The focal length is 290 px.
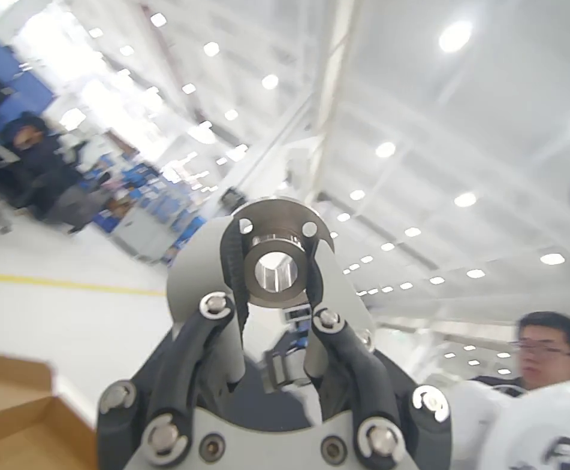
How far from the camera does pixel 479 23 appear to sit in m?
2.85

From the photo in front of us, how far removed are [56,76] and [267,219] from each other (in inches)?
286.53

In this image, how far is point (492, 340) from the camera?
5926 millimetres

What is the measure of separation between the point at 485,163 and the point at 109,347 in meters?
4.93

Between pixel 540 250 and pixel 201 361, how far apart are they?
19.598 ft

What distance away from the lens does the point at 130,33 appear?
559.2cm

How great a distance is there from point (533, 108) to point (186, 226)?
5851 mm

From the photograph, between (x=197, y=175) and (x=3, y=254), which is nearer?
(x=3, y=254)

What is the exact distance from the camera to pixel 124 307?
330.9 centimetres

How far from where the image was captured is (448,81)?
11.385ft

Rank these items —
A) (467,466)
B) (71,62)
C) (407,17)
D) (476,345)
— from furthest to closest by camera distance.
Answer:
(476,345) > (71,62) > (407,17) > (467,466)

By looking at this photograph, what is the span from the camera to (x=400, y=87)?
385.2 centimetres

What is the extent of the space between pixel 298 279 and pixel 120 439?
0.296 ft

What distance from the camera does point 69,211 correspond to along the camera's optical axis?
403.6 centimetres

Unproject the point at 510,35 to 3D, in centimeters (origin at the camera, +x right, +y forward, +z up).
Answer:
(221.1, 276.2, 196.1)

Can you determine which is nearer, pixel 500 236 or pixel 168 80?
pixel 500 236

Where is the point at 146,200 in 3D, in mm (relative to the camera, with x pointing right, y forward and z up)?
(-2896, 5878, 719)

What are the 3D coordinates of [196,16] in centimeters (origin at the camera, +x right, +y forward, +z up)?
(-146.4, 471.6, 364.5)

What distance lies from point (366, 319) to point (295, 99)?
5.41m

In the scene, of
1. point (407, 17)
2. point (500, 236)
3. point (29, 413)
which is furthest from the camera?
point (500, 236)

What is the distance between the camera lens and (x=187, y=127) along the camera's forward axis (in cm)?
692.6

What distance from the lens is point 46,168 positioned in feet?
9.71

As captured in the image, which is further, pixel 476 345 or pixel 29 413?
pixel 476 345
